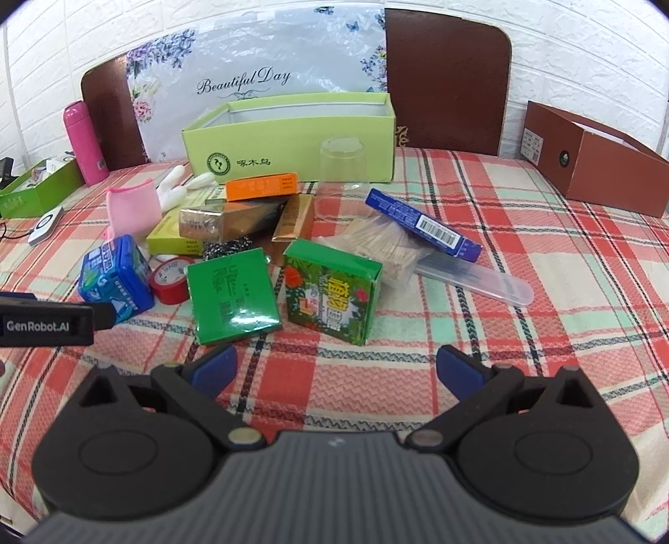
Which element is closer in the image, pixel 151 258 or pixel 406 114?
pixel 151 258

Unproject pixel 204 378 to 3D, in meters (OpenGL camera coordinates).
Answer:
(-0.044, -0.036, -0.094)

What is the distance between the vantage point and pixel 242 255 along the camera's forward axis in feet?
0.740

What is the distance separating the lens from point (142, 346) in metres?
0.212

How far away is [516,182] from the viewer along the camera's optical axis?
38.7cm

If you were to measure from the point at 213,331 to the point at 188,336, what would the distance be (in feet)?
0.122

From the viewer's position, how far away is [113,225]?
252 millimetres

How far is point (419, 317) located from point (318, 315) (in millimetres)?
78

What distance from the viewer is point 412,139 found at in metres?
0.494

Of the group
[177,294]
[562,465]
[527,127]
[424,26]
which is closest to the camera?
[562,465]

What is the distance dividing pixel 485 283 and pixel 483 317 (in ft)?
0.122

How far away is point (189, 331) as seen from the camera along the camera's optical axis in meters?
0.225

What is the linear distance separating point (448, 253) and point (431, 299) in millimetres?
41

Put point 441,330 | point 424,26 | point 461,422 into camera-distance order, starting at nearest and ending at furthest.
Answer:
point 461,422 < point 441,330 < point 424,26

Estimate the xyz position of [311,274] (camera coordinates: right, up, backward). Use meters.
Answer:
(-0.015, -0.003, -0.199)

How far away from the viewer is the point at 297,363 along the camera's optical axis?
0.205 meters

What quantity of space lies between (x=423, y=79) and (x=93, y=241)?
557mm

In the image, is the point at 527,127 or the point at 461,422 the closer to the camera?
the point at 461,422

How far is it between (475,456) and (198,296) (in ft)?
0.671

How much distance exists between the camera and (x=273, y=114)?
47.8 centimetres

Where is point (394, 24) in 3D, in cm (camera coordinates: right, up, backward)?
(9.4, 38.3, -36.7)

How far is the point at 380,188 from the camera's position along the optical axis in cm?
38.2
